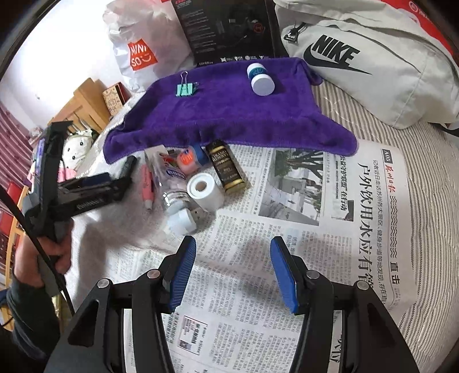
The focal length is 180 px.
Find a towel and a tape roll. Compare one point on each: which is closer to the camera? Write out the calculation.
Towel: pixel (225, 110), depth: about 25.2 cm
Tape roll: pixel (203, 188), depth: about 17.4 cm
Compare the depths: 17.4 < 25.2
Answer: tape roll
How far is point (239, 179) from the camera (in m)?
0.183
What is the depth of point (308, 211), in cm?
15.9
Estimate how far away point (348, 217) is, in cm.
14.4
